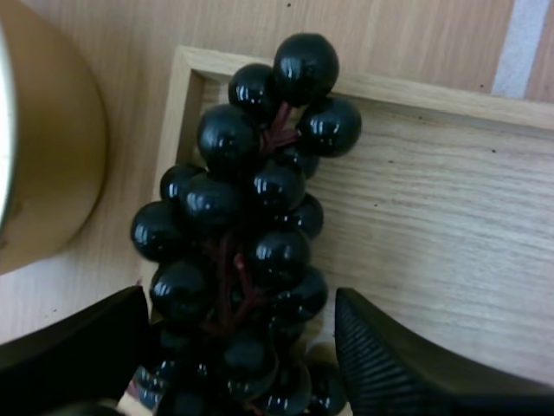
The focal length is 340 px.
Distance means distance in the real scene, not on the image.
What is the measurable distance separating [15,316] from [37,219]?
105 millimetres

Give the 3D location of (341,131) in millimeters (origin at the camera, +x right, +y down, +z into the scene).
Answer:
(19, -26, 107)

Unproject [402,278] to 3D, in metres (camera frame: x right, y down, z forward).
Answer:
(0.050, 0.028, 0.137)

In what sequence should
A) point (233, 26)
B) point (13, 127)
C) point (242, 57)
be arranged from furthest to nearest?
point (233, 26) > point (242, 57) > point (13, 127)

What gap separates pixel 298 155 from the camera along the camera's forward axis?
115 mm

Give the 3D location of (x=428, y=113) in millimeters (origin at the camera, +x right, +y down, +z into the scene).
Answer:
(54, -35, 122)

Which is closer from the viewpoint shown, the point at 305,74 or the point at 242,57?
the point at 305,74

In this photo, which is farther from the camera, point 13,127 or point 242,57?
point 242,57

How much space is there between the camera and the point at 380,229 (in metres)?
0.14

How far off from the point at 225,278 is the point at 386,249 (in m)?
0.07

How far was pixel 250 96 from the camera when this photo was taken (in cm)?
10.9

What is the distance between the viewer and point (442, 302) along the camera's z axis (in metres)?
0.14

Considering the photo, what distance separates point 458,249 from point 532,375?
0.06 metres

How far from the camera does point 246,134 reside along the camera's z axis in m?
0.10

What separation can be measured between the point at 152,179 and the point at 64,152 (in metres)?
0.04

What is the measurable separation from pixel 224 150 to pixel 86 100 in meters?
0.09

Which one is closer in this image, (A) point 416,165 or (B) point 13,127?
(B) point 13,127

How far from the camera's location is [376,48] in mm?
139

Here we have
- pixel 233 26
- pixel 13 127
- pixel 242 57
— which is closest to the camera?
pixel 13 127

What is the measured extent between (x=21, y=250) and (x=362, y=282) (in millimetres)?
133

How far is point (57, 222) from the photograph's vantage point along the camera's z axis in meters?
0.14

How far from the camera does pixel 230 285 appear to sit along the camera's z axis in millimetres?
114

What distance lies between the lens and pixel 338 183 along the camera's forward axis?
5.45 inches
